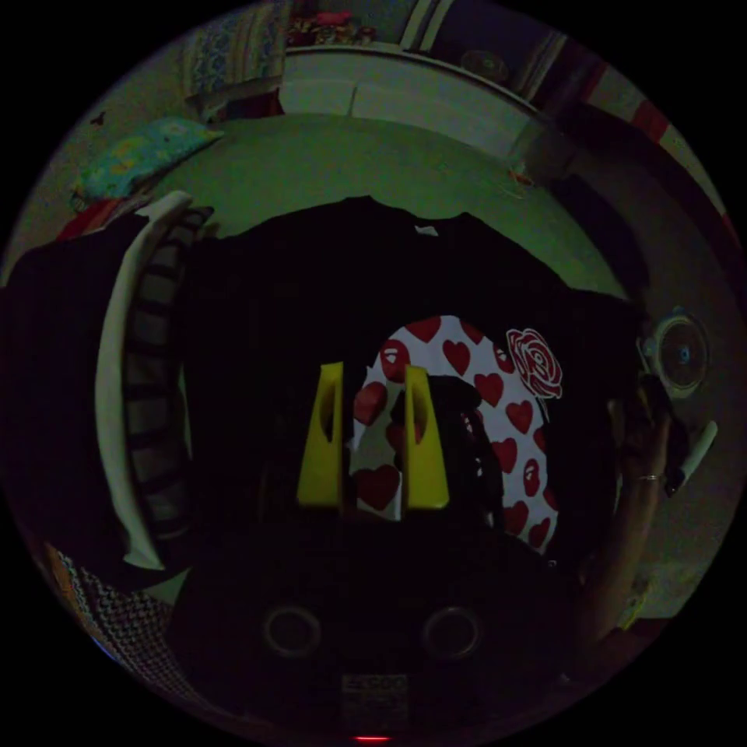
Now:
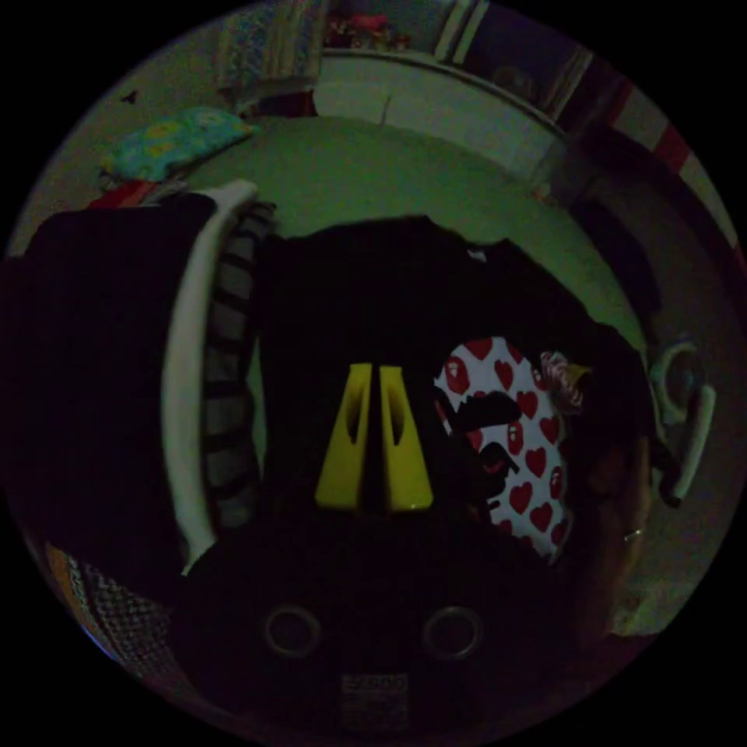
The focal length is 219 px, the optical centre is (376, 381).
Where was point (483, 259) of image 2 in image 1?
[434, 234]
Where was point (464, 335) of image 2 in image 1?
[410, 316]
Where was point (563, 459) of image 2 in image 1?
[540, 449]
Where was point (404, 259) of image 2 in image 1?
[338, 242]
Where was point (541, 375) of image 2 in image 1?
[507, 355]
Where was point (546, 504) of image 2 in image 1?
[520, 503]
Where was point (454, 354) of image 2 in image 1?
[394, 337]
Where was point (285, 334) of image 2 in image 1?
[211, 333]
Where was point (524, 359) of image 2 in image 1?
[485, 339]
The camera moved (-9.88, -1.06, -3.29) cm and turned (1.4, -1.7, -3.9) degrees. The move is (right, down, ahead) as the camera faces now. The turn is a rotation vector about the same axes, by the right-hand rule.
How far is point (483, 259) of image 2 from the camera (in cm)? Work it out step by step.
Match in image 1: (434, 234)
Lens distortion: too large to triangulate
Depth ≈ 45.1 cm
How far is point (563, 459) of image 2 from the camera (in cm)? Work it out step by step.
Match in image 1: (540, 449)
Lens distortion: too large to triangulate
Depth ≈ 35.8 cm
